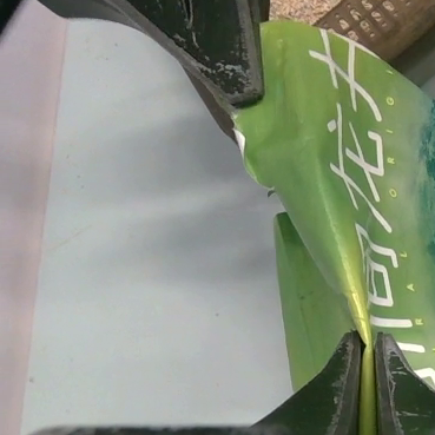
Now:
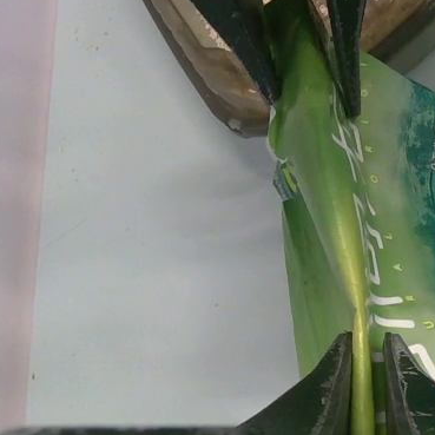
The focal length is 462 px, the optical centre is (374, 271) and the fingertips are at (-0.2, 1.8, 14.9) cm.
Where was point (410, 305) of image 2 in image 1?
[420, 330]
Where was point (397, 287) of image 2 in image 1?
[409, 308]
